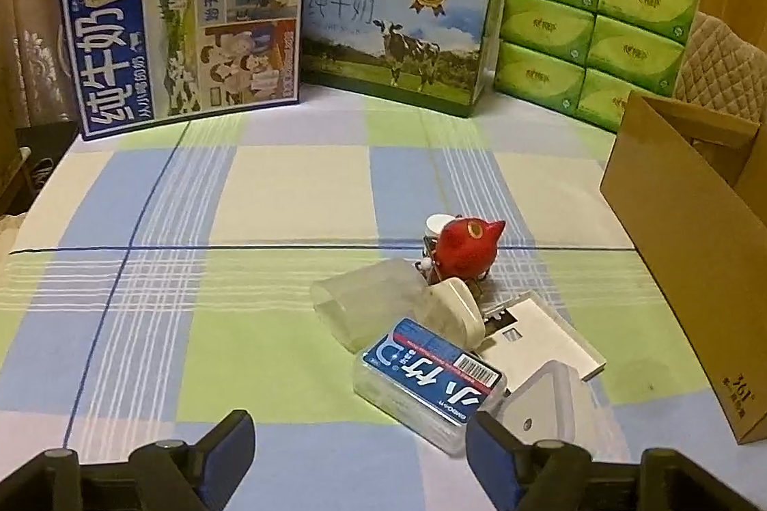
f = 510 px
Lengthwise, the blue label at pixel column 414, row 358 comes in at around 7.3 centimeters.
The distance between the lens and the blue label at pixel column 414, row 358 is 30.8 centimeters.
